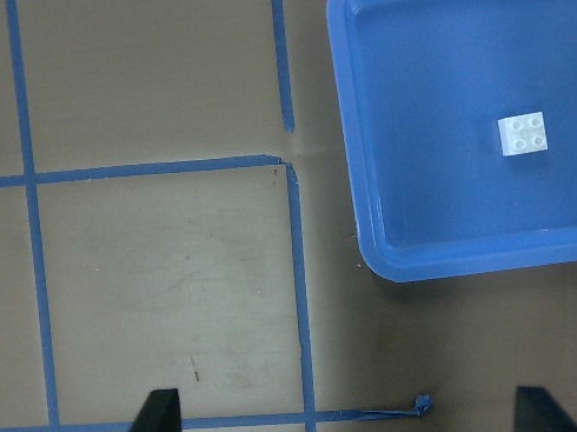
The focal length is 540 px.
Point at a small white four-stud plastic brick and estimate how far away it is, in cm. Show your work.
Position in the image: (523, 131)
Edges: (501, 137), (544, 130)
Apparent size = √((544 − 501)² + (137 − 130)²) = 44 px
Physical size ≈ 3.6 cm
Distance from the camera = focal length × physical size ÷ apparent size = 540 × 3.6 ÷ 44 = 44.2 cm
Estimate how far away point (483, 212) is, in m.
0.486
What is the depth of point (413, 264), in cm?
46.4
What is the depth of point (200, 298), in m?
0.503
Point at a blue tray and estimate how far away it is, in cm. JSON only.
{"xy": [452, 42], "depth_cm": 47.8}
